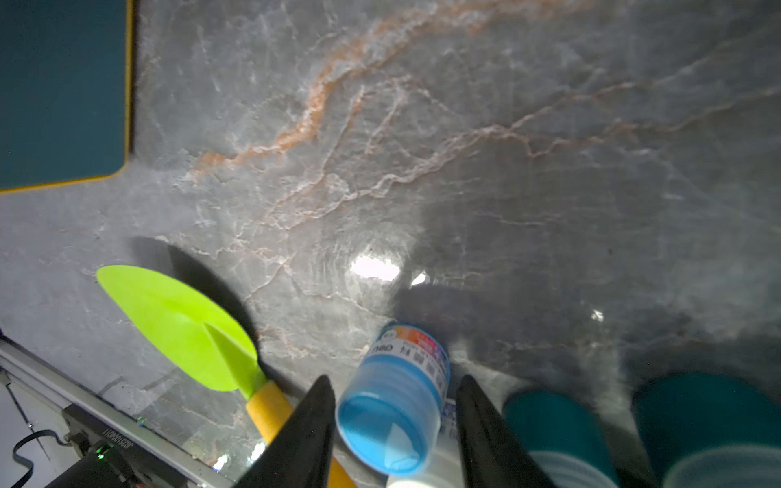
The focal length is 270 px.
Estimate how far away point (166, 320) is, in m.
0.161
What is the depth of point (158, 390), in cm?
22.1
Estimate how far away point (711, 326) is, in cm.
7.5
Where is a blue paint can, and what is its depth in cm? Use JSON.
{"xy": [393, 414], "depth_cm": 8.3}
